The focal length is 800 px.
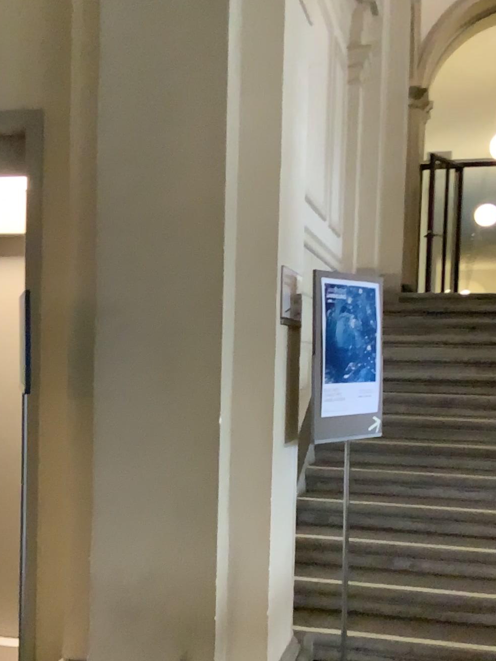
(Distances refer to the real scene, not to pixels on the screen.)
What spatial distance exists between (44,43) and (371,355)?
2083 mm

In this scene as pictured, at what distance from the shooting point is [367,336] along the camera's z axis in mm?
3644

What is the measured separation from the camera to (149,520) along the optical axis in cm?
313

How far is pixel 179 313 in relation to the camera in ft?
10.2

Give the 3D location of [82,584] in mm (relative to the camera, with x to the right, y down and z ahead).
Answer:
(-702, 1072, 3320)

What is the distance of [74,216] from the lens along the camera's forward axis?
3.52m

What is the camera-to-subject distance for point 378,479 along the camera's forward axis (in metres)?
4.82

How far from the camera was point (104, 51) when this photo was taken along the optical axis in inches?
130

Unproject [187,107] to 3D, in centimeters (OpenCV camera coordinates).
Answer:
(-23, -86, 314)

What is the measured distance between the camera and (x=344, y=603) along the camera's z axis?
12.8 ft

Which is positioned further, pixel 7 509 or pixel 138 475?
pixel 7 509

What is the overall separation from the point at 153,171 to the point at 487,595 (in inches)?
101

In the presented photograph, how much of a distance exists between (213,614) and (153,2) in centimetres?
240

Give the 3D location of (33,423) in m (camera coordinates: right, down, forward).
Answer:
(-1.01, 0.44, 3.76)

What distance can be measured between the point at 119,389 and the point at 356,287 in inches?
45.7

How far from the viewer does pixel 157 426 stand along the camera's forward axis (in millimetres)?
3135

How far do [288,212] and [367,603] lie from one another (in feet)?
6.54

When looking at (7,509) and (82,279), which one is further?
(7,509)

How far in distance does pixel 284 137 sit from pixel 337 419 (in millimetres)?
1201

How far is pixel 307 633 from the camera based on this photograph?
380cm
